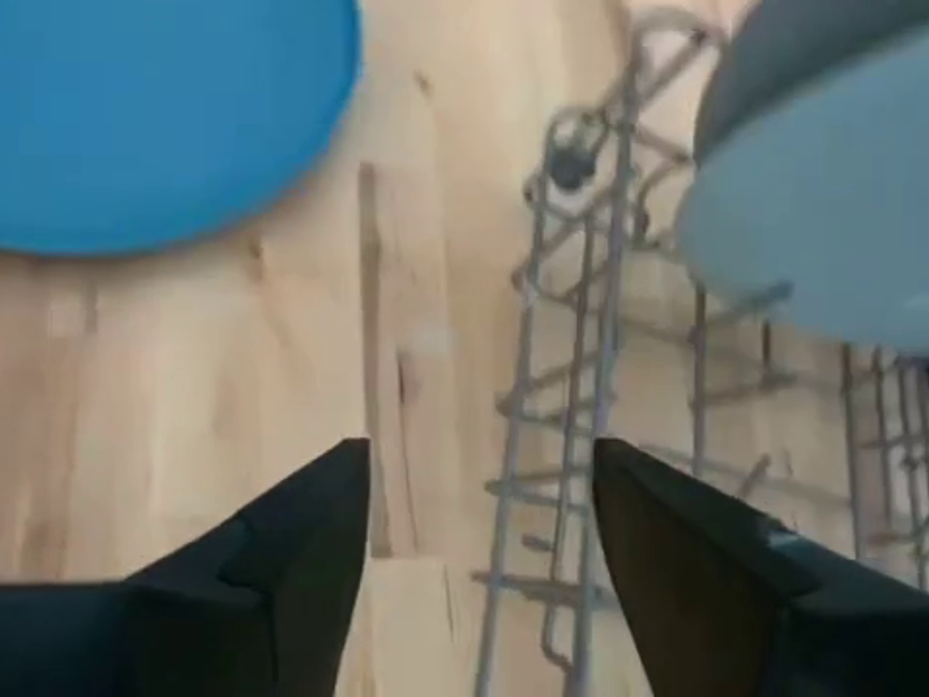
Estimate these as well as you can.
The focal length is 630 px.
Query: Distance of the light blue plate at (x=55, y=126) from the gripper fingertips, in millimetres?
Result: 278
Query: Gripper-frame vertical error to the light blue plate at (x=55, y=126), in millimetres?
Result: up: 53
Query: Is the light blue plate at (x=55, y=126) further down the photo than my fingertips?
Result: no
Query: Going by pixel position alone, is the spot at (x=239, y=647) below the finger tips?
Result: yes
